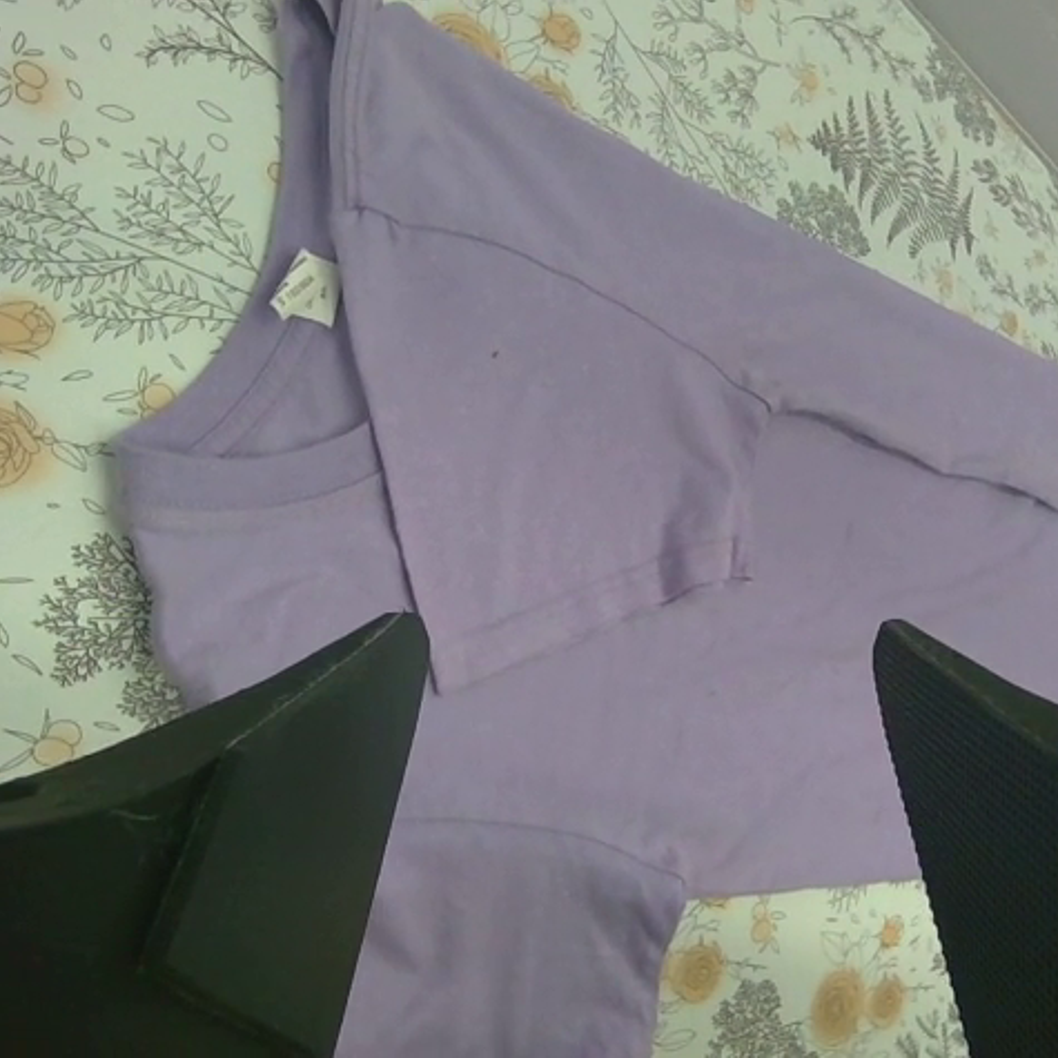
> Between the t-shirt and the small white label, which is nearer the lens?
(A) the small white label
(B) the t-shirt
A
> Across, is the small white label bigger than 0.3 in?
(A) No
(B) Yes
B
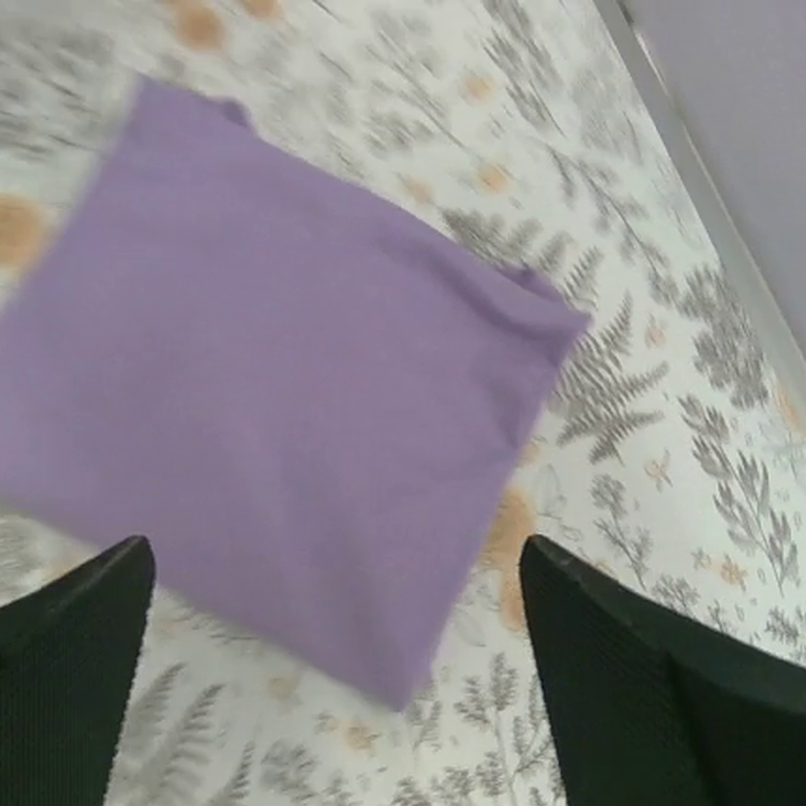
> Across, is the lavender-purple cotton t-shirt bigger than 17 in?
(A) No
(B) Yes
A
